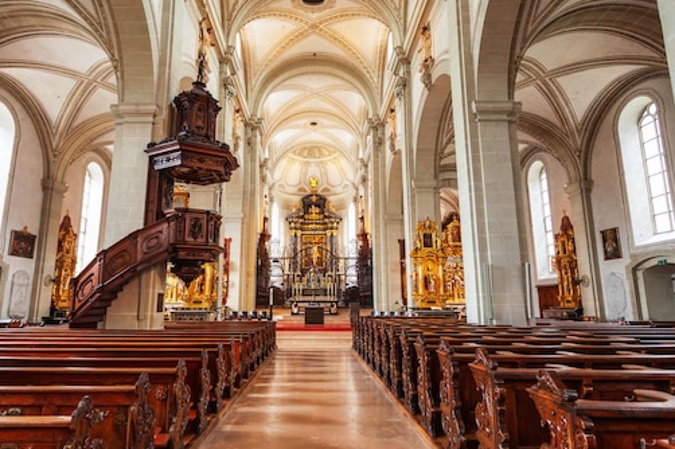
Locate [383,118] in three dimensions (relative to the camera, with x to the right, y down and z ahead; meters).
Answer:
(1.86, -4.33, 17.82)

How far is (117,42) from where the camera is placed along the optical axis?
7.77m

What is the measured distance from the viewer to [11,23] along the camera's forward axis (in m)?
9.75

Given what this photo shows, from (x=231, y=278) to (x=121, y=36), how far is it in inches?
396

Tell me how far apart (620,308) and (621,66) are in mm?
7221

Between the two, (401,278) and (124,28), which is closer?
(124,28)

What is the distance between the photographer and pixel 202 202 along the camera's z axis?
1223 centimetres

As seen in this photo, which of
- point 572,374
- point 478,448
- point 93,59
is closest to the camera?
point 572,374

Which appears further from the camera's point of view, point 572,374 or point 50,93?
point 50,93

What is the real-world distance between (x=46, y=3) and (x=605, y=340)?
11638mm

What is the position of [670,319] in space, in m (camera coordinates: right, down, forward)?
(9.68, 2.78, 13.16)

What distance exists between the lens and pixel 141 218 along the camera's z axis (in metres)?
7.47

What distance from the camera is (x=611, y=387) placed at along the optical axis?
2323 millimetres

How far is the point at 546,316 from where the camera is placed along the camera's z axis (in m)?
17.2

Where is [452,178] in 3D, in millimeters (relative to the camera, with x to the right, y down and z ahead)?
(5264, -2140, 20272)

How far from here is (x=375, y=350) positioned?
6.64m

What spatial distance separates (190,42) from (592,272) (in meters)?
14.2

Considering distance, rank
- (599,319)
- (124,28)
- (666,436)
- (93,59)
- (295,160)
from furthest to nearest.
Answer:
(295,160) → (599,319) → (93,59) → (124,28) → (666,436)

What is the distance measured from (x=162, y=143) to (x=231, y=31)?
793 cm

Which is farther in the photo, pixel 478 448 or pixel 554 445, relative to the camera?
pixel 478 448

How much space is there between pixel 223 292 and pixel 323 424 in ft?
40.0

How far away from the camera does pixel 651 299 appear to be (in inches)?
524

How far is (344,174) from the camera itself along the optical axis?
31839mm
